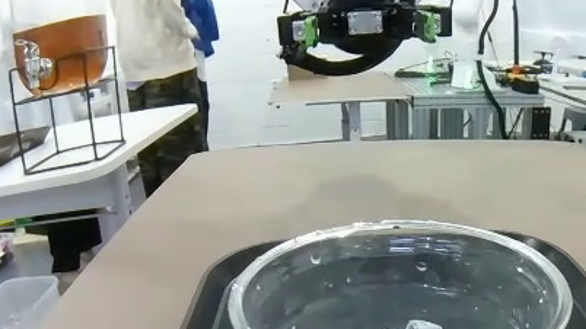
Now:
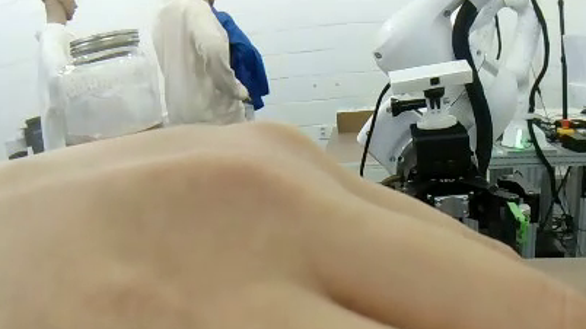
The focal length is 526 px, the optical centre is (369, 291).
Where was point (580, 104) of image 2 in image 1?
[531, 49]
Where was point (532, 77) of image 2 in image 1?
[482, 19]
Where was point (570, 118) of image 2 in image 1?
[521, 65]
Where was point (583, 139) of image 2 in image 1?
[533, 81]
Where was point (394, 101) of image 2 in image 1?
out of view
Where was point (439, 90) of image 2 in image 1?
out of view
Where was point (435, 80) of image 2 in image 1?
out of view
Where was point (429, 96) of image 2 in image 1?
out of view
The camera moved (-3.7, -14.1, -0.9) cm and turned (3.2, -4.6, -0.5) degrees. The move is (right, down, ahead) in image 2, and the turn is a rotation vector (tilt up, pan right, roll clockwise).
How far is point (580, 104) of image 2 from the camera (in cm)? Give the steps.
In image 1: (531, 49)
Lens distortion: too large to triangulate
Depth ≈ 239.0 cm
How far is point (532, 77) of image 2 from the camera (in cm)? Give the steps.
In image 1: (482, 19)
Lens distortion: too large to triangulate
Depth ≈ 222.8 cm
